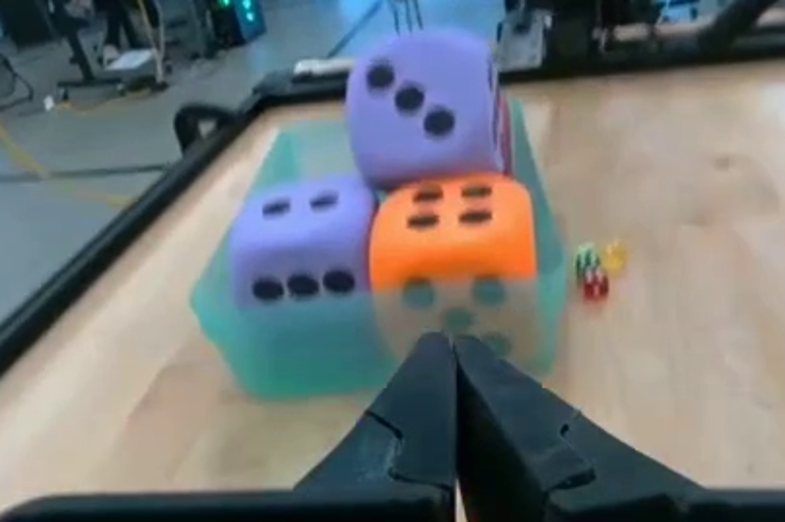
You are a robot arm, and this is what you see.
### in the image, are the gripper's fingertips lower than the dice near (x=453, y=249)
Yes

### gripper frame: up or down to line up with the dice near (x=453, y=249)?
Down

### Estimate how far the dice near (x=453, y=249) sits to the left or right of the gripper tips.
Right by 17 millimeters

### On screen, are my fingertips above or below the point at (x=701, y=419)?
Above

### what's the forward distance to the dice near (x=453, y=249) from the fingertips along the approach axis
174 millimeters

